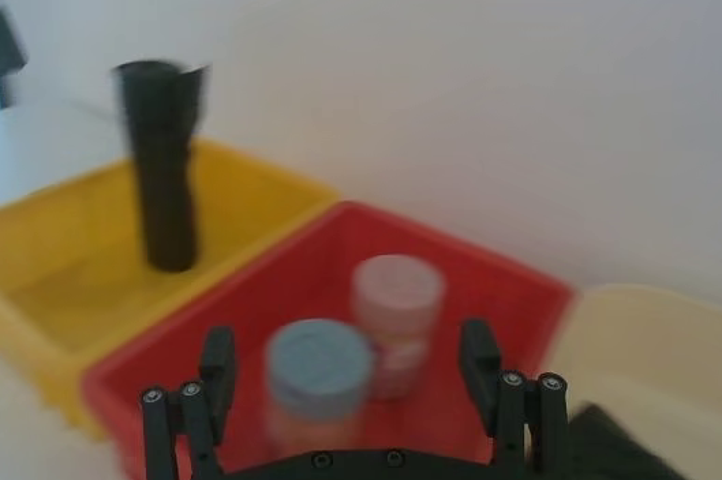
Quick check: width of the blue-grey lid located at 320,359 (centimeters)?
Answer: roughly 4.9 centimeters
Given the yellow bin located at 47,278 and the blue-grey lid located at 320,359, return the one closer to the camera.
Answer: Looks like the blue-grey lid.
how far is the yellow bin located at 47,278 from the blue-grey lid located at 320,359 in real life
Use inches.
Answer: They're about 10.4 inches apart.
